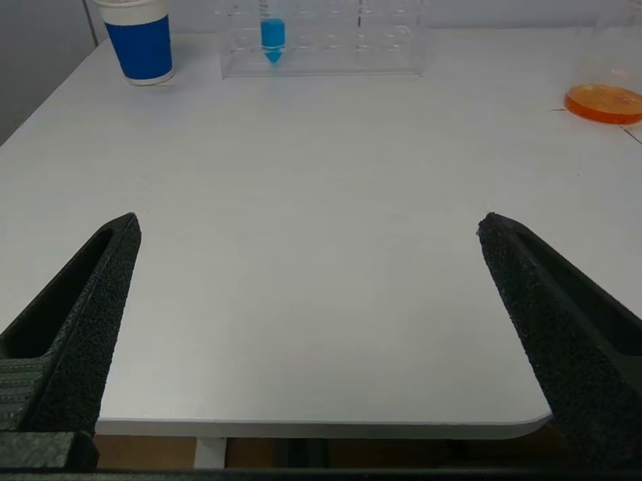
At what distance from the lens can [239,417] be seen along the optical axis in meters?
0.21

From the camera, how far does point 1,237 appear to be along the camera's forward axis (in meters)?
0.30

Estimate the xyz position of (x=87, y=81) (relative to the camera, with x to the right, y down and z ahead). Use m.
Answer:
(-0.297, -0.203, 0.518)

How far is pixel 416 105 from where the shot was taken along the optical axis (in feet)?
1.55

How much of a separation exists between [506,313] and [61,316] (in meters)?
0.25

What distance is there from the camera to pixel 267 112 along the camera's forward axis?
45.7cm

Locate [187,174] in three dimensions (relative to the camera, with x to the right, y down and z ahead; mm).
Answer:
(-117, -58, 366)

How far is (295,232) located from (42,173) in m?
0.24

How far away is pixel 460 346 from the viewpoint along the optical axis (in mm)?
251

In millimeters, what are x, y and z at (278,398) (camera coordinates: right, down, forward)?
(-22, 82, 222)

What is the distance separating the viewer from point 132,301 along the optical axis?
0.856 ft

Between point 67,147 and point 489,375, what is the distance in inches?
16.00

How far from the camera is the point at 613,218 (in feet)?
1.11

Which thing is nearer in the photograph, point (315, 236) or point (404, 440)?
point (404, 440)

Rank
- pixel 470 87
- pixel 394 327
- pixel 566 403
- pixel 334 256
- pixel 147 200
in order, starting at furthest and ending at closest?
1. pixel 470 87
2. pixel 147 200
3. pixel 334 256
4. pixel 394 327
5. pixel 566 403

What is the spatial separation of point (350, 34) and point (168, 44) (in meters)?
0.27

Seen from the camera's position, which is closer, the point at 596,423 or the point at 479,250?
the point at 596,423

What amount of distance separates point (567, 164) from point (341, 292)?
9.93 inches

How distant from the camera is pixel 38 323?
78 millimetres

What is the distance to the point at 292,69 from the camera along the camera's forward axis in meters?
0.55

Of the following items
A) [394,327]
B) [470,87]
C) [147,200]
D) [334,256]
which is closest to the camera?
[394,327]

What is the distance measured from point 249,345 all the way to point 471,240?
173 mm

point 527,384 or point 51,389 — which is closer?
point 51,389
